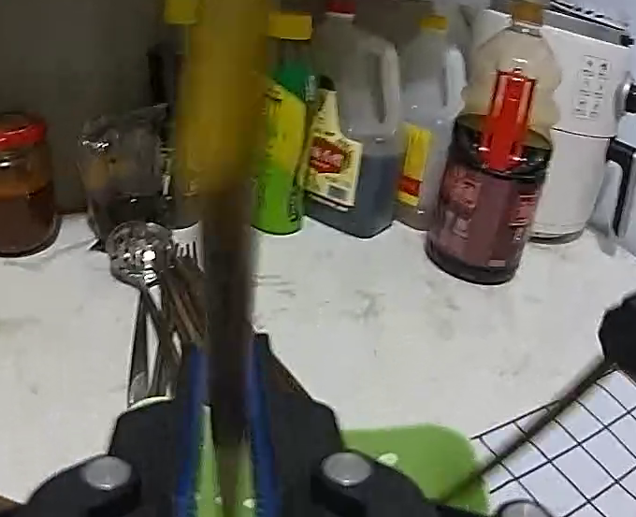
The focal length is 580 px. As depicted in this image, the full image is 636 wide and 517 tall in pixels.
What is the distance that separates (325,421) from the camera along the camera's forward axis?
0.320 ft

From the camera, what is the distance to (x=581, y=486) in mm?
380

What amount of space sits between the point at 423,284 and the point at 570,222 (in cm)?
27.2

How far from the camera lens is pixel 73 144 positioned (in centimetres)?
57.1

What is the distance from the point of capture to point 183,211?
622mm

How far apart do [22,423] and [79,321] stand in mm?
127

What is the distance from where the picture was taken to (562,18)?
1.940 ft

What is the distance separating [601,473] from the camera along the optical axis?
39.3 centimetres

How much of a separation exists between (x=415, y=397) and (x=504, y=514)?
0.388m

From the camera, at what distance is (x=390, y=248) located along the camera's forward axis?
664 mm

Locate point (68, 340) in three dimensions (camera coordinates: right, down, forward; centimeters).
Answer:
(-20.2, 7.0, 43.8)

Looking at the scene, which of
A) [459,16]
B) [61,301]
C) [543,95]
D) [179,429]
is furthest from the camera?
[459,16]

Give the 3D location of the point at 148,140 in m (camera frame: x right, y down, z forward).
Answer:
(-0.170, -0.119, 0.556)

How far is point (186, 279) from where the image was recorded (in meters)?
0.523

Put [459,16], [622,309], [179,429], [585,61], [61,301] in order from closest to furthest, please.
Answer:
[179,429], [622,309], [61,301], [585,61], [459,16]

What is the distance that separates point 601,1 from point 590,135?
10.14 inches

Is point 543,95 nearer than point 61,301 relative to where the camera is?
No

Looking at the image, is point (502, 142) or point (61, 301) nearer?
point (61, 301)

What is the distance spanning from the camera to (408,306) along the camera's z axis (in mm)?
566

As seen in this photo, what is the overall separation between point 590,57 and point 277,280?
0.446 metres

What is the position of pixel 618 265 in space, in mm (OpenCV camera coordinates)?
(416, 16, 716)

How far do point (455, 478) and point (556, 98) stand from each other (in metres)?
0.528

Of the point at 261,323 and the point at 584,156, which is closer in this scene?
the point at 261,323
